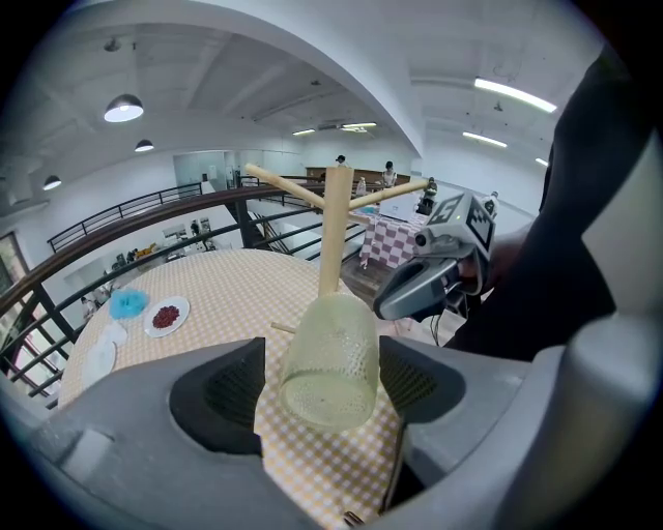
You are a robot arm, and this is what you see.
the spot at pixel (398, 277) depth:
8 inches
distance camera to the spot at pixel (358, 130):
173 inches
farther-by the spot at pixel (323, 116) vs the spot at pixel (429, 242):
153 inches
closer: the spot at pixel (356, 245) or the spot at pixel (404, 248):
the spot at pixel (404, 248)
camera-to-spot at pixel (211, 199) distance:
29 inches
